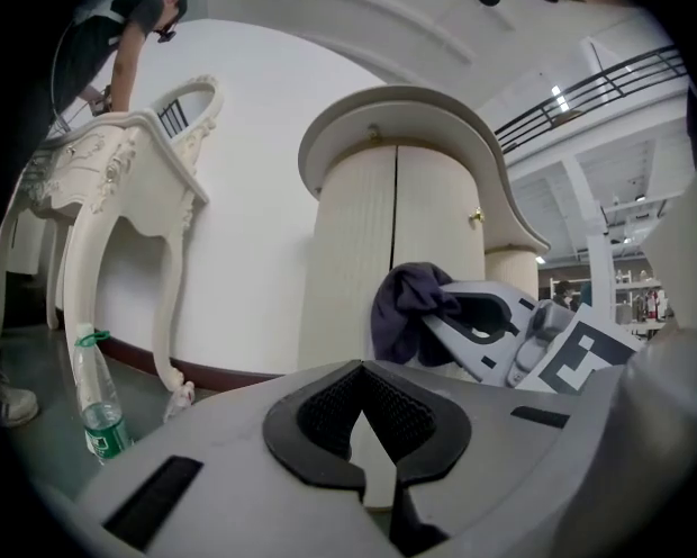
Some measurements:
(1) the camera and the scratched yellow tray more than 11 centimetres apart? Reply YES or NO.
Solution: no scratched yellow tray in view
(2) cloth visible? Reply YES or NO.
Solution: YES
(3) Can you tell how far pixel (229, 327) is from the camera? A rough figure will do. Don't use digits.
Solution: fifty-seven centimetres
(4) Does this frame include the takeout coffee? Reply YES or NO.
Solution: NO
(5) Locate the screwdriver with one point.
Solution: not in the image
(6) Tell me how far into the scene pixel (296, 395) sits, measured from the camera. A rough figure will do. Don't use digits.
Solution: seven centimetres
